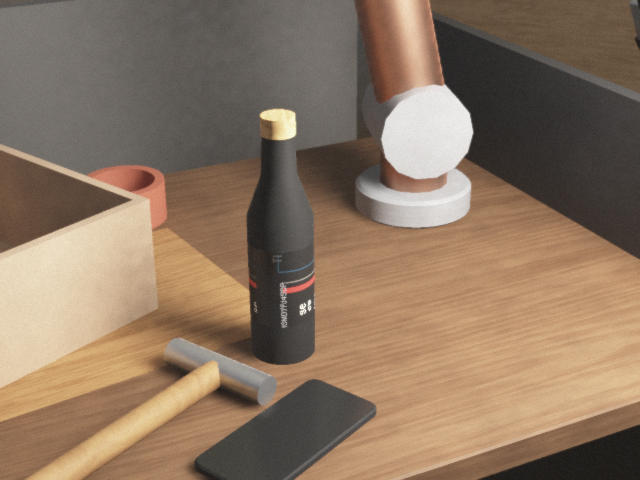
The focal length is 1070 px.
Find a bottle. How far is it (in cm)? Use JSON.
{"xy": [280, 250], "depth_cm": 93.2}
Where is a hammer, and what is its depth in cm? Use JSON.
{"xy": [162, 408], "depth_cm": 88.2}
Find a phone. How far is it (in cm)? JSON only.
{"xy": [287, 435], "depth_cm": 87.0}
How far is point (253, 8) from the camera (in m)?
1.610
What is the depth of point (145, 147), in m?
1.619
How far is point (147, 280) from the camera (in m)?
1.057
